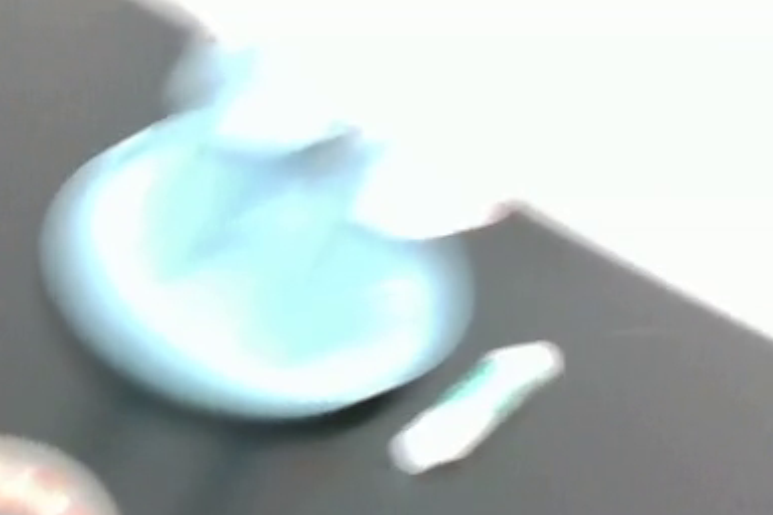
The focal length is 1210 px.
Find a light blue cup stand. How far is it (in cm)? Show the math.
Position in the image: (210, 262)
Edges: (123, 143), (389, 389)
Apparent size = sqrt((389 - 123)^2 + (389 - 143)^2) = 362 px
True size: about 16.9 cm
Depth = focal length * true size / apparent size = 1210 * 16.9 / 362 = 56.5 cm
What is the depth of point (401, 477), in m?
0.503
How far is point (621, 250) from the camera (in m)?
0.643
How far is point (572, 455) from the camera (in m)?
0.540
